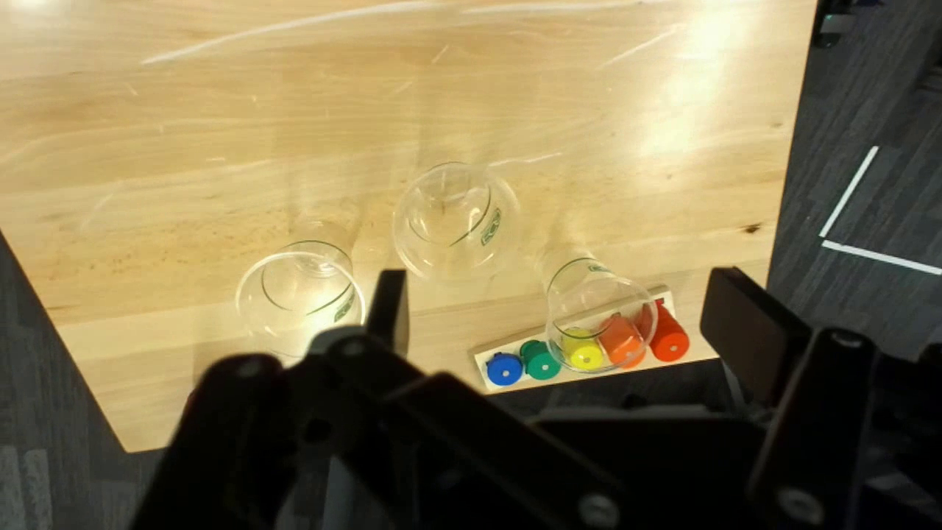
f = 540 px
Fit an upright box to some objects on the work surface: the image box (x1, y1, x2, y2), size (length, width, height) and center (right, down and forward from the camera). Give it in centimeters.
1. clear plastic cup: [544, 255, 657, 372], [10.8, 10.1, 5.1], [12.4, 6.0, 54.3] cm

